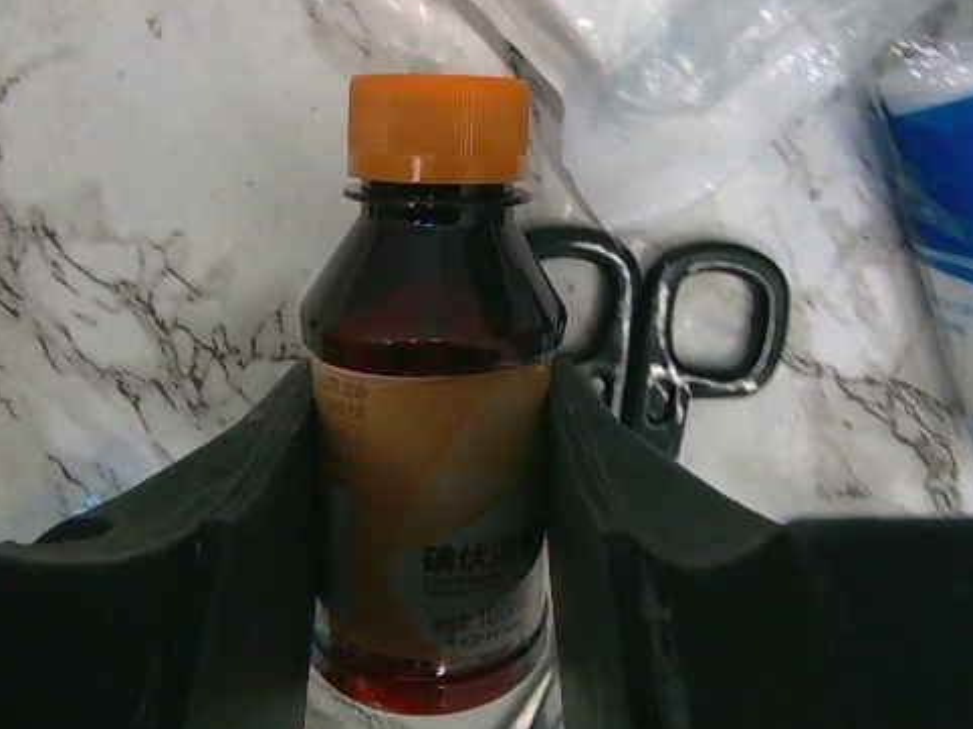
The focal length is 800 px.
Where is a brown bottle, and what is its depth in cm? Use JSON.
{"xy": [435, 309], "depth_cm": 10.9}
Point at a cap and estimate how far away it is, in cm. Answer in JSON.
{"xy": [420, 128], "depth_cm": 11.0}
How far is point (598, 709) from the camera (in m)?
0.074
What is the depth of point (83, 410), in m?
0.162
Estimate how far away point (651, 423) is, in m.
0.163
